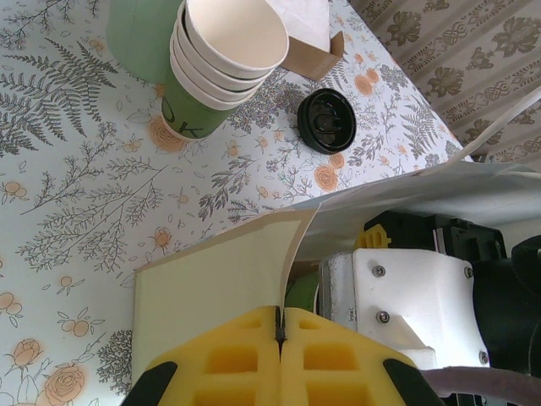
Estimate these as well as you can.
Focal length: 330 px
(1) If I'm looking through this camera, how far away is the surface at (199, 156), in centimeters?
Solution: 38.3 cm.
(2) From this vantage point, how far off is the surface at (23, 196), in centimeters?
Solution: 28.8 cm.
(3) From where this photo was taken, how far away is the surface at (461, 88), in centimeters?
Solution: 67.7 cm.
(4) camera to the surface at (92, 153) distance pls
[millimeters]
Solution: 326 mm.
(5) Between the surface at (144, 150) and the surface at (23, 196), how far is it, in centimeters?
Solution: 11.7 cm.
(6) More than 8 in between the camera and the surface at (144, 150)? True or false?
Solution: True.
